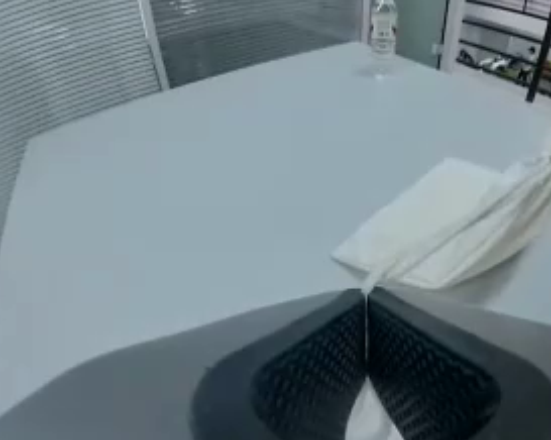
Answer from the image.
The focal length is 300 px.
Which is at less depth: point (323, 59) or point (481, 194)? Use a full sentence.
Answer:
Comparing point (323, 59) with point (481, 194), the nearer to the camera is point (481, 194).
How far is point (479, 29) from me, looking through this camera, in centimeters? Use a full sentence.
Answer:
From the viewpoint of this photo, point (479, 29) is 179.7 centimeters away.
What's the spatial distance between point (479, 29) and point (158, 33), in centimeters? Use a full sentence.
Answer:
The straight-line distance between point (479, 29) and point (158, 33) is 243.1 centimeters.
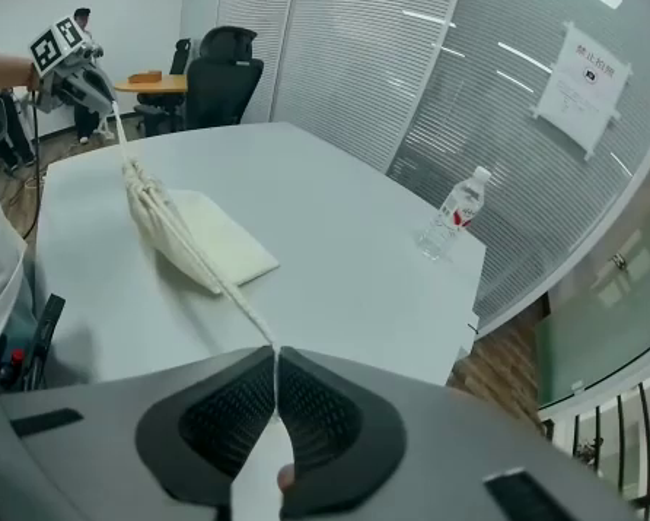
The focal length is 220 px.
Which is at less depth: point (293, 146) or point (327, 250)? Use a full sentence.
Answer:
Comparing point (293, 146) with point (327, 250), the nearer to the camera is point (327, 250).
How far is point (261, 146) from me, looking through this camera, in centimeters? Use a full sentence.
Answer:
From the viewpoint of this photo, point (261, 146) is 65.6 centimeters away.
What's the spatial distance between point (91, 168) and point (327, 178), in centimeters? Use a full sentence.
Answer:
The straight-line distance between point (91, 168) and point (327, 178) is 67.0 centimeters.
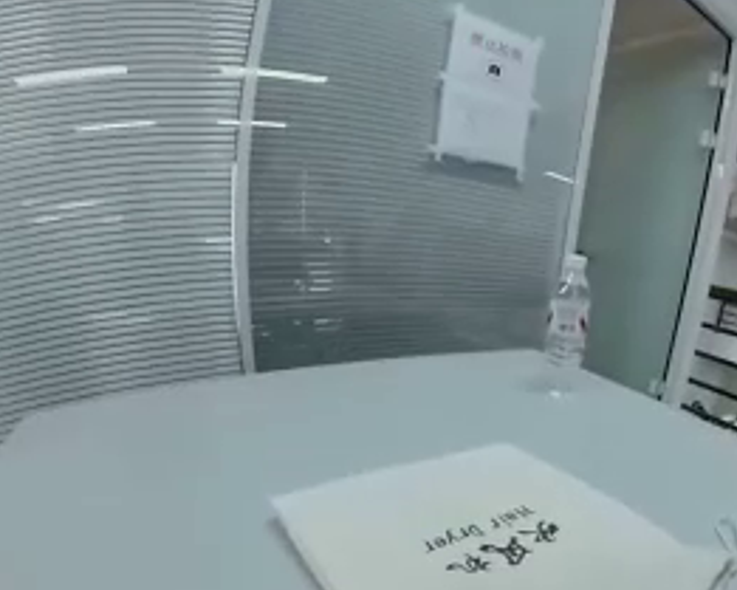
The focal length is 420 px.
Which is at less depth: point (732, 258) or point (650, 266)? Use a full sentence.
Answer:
Comparing point (732, 258) with point (650, 266), the nearer to the camera is point (650, 266).
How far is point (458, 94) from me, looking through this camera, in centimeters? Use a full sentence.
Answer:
From the viewpoint of this photo, point (458, 94) is 136.4 centimeters away.
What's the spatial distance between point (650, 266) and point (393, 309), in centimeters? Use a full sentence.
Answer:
The straight-line distance between point (650, 266) and point (393, 309) is 139.1 centimeters.
